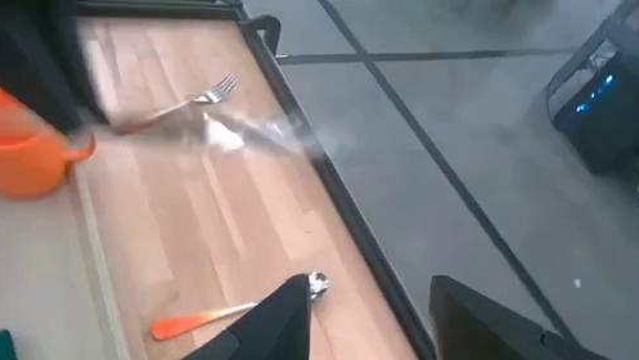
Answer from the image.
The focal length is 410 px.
Prompt: If the orange mug @ (19,154) is handed over to where the orange-handled spoon @ (171,327) sits, which way does it travel in the image, left or right?
1) left 2) right
Response: 2

Prompt: From the camera's view, does putting your hand on the left side of the orange-handled spoon @ (171,327) and pushing move the orange-handled spoon @ (171,327) toward the orange mug @ (19,154)?
1) yes 2) no
Response: 2

Prompt: Viewed upside down, would the orange mug @ (19,154) look lower in the photo than the orange-handled spoon @ (171,327)?
1) no 2) yes
Response: 2

